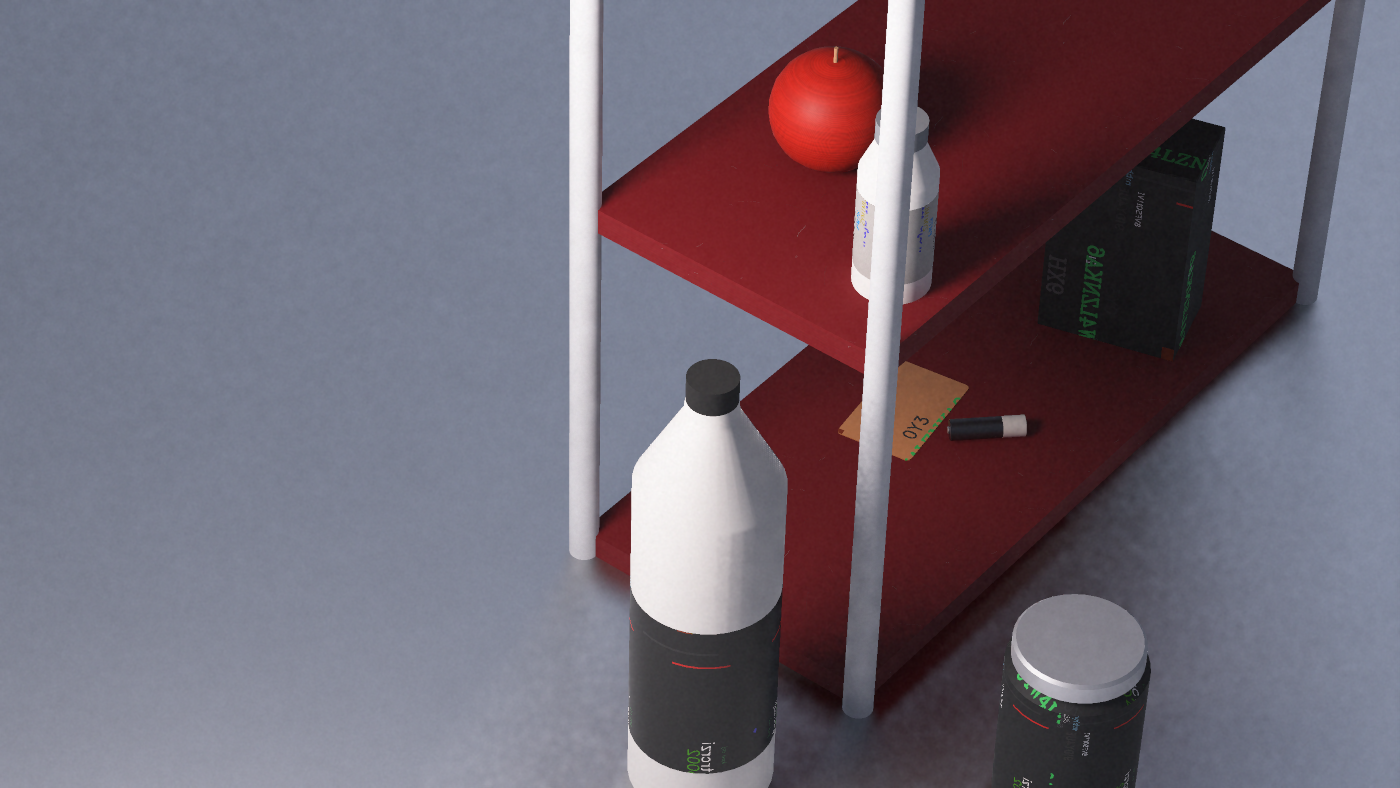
(1) Work out how far the spot at pixel <995, 763> is from the camera's viewpoint.
(A) 2.38 metres
(B) 0.50 metres
(C) 1.09 metres
Solution: (A)
(2) Depth-wise, which is further back, the bottle at <705, 594> or the box at <1139, 250>?
(A) the box
(B) the bottle
Solution: (A)
(3) Depth-wise, the battery at <987, 427> or the spot at pixel <831, 3>: which comes first?
(A) the spot at pixel <831, 3>
(B) the battery at <987, 427>
Solution: (B)
(4) Estimate how far from the lens the jar at <1072, 697> is.
(A) 2.29 metres
(B) 1.48 metres
(C) 0.61 metres
(D) 0.95 metres
Solution: (A)
(5) Quick one: depth of the spot at pixel <799, 417>?
(A) 1.77 metres
(B) 1.19 metres
(C) 2.63 metres
Solution: (C)
(6) How far away does the spot at pixel <948, 573> sit from the point where this was shot?
(A) 4.68 metres
(B) 2.52 metres
Solution: (B)
(7) What is the distance between the camera and the spot at pixel <710, 675>?
(A) 2.30 metres
(B) 1.58 metres
Solution: (A)
